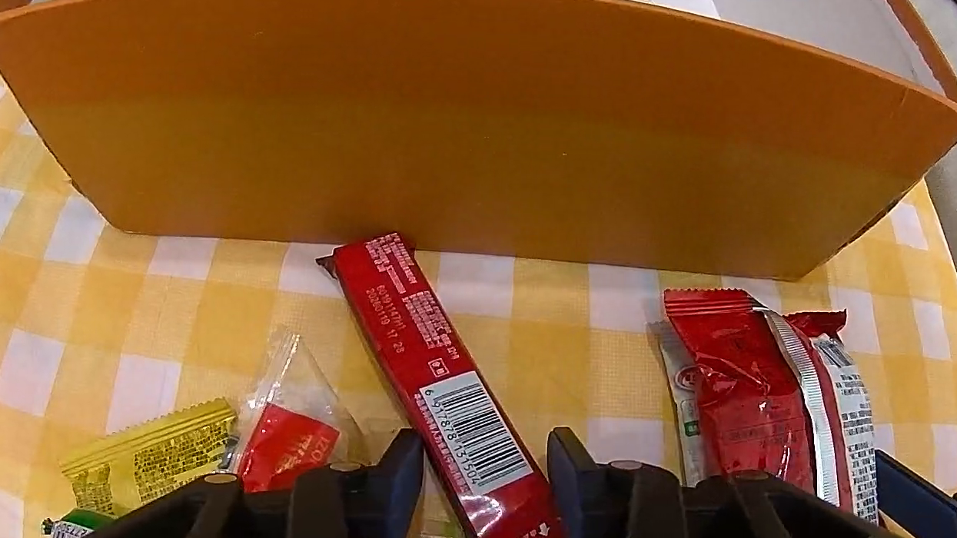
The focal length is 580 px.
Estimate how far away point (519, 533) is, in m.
0.14
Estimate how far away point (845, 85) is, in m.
0.12
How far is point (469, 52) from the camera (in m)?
0.12
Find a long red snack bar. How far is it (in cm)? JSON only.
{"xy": [499, 495], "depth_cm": 14.4}
